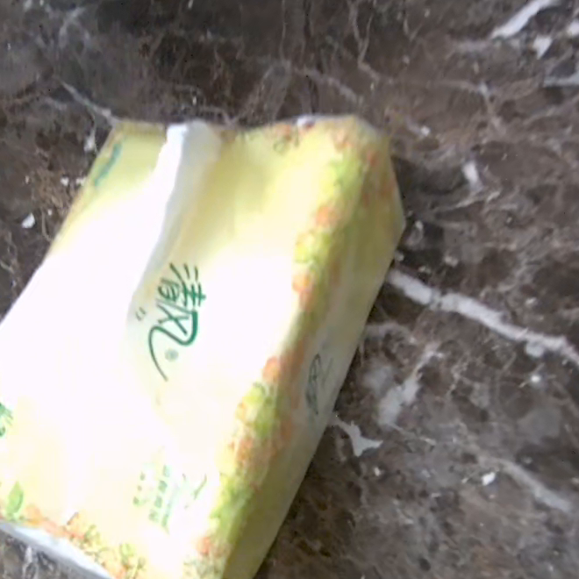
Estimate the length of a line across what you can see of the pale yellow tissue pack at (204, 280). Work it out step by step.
Real span ≈ 11.4 cm
Endpoints: (73, 563), (278, 123)
Span in pixels = √((278 − 73)² + (563 − 123)²) = 485 px
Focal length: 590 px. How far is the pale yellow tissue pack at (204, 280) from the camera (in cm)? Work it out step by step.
Depth = focal length × real span ÷ span in pixels = 590 × 11.4 ÷ 485 = 13.9 cm
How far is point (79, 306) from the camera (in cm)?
15.5
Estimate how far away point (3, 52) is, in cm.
32.3
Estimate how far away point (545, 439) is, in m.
0.152
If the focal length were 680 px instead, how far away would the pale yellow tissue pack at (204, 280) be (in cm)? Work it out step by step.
Depth = focal length × real span ÷ span in pixels = 680 × 11.4 ÷ 485 = 16.0 cm
